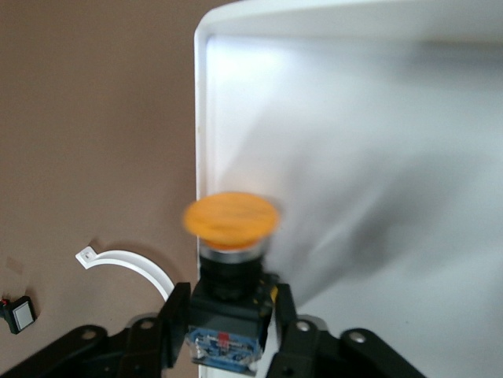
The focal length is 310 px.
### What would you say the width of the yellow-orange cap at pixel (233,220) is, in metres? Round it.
0.04 m

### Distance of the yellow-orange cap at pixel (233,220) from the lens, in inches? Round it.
5 in

